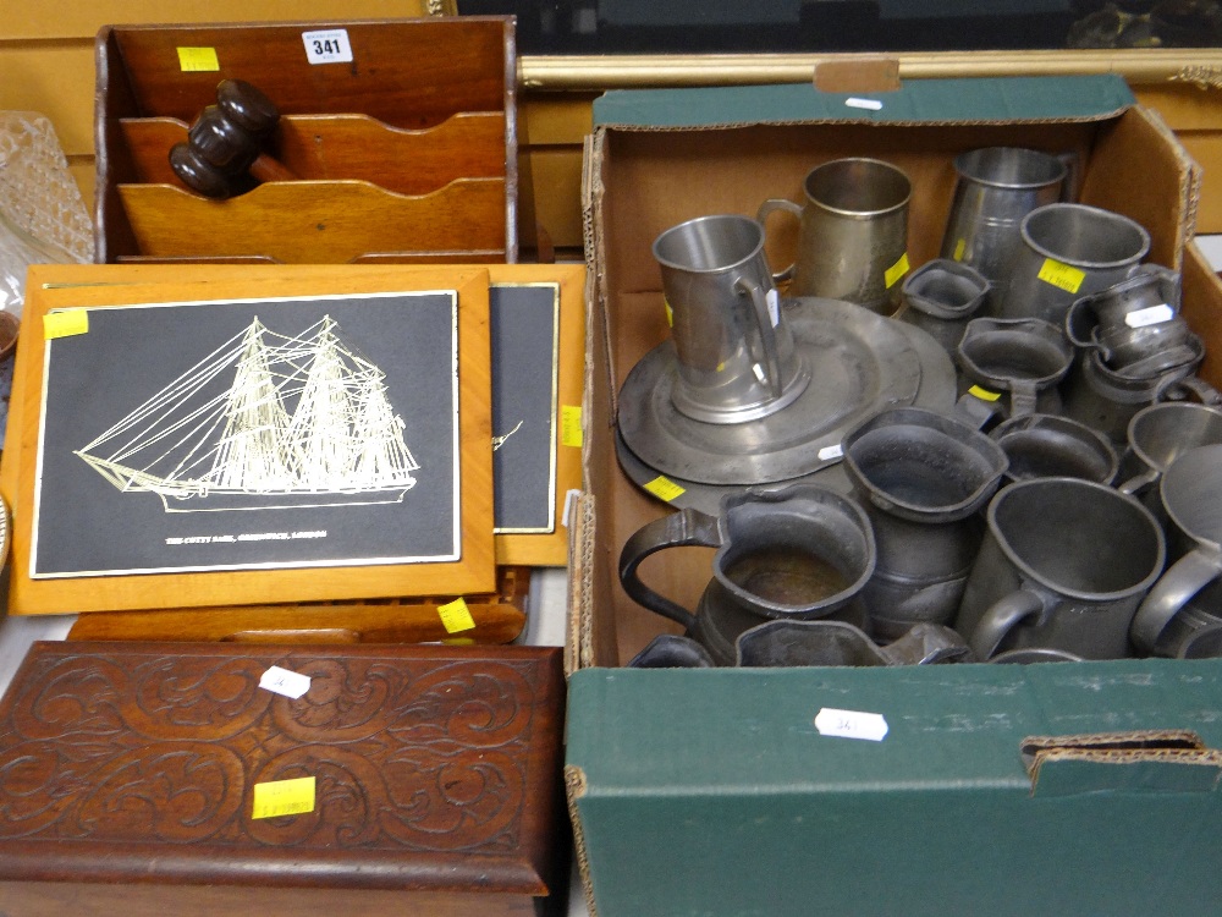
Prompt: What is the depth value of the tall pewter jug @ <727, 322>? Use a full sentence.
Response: The depth of the tall pewter jug @ <727, 322> is 70 centimetres.

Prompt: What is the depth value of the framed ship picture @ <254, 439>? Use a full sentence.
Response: The depth of the framed ship picture @ <254, 439> is 71 centimetres.

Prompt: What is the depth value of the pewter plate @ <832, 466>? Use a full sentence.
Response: The depth of the pewter plate @ <832, 466> is 70 centimetres.

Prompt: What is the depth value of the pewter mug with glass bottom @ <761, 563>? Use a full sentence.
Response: The depth of the pewter mug with glass bottom @ <761, 563> is 63 centimetres.

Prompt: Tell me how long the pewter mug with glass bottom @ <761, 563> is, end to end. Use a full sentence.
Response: The overall length of the pewter mug with glass bottom @ <761, 563> works out to 13 centimetres.

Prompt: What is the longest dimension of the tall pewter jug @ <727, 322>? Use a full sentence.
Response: At full length, the tall pewter jug @ <727, 322> measures close to 13 centimetres.

